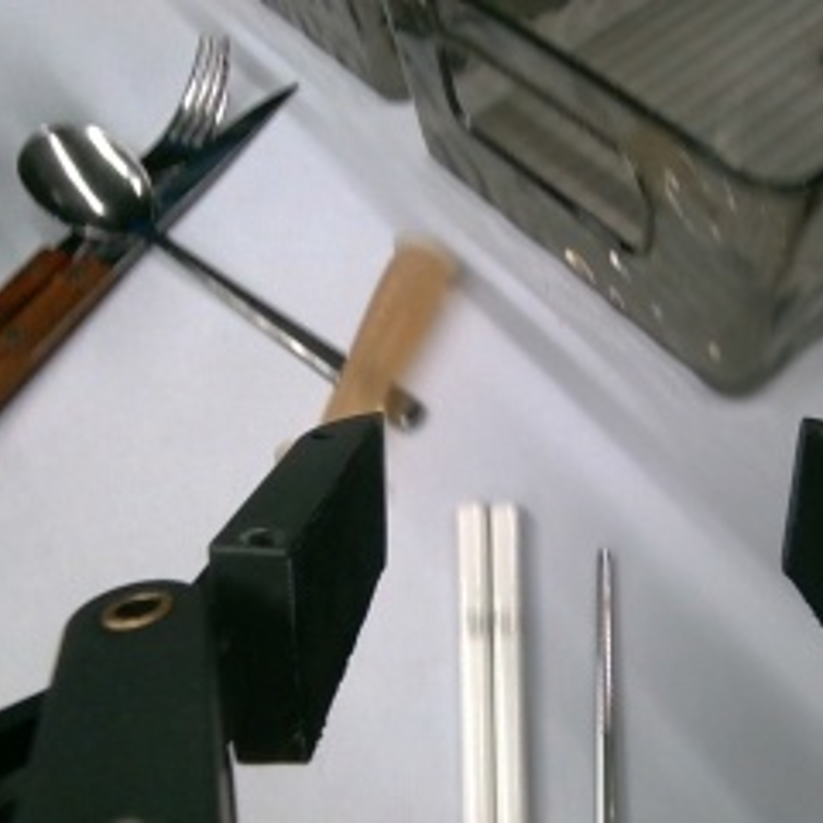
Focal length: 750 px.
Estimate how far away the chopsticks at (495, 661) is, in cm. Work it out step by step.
Physical size: about 1.4 cm
Opposite edges: (459, 662), (521, 661)
Size in the image = sqrt((521 - 459)^2 + (662 - 661)^2) = 62 px
Distance from the camera = focal length * physical size / size in the image = 750 * 1.4 / 62 = 16.9 cm
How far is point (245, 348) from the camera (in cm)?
23.5
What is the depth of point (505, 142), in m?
0.209
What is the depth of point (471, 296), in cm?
23.0
